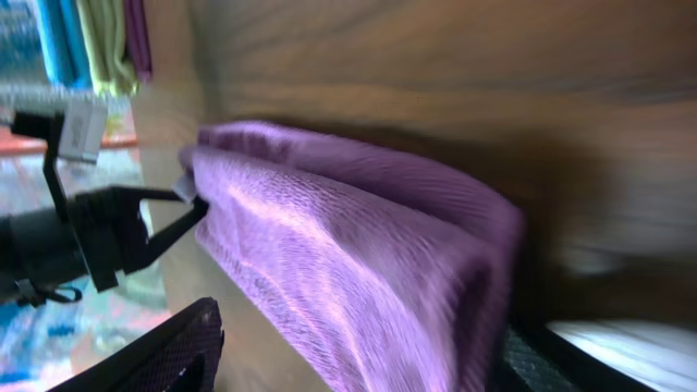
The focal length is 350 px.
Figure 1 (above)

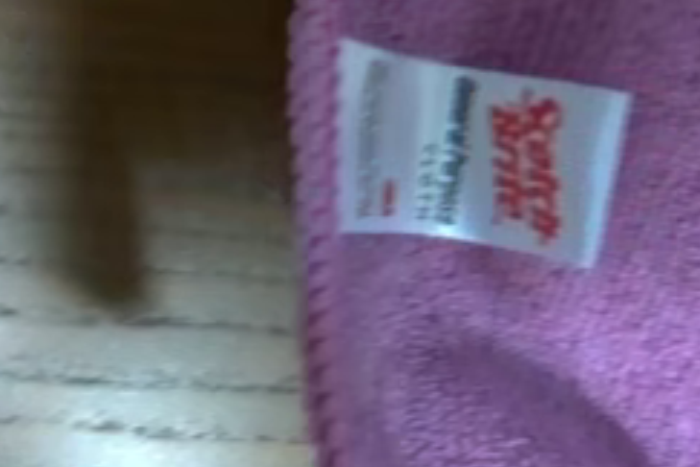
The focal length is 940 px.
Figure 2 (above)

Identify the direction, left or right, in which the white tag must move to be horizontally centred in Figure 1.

right

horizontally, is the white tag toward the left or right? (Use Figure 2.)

right

